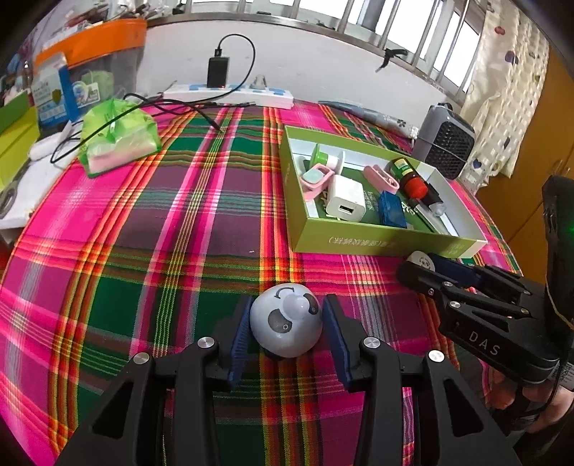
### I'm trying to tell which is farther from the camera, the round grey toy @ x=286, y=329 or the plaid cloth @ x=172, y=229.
The plaid cloth

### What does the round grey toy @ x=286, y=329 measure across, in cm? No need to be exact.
4 centimeters

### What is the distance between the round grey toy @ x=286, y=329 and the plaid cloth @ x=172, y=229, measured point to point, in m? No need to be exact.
0.11 meters

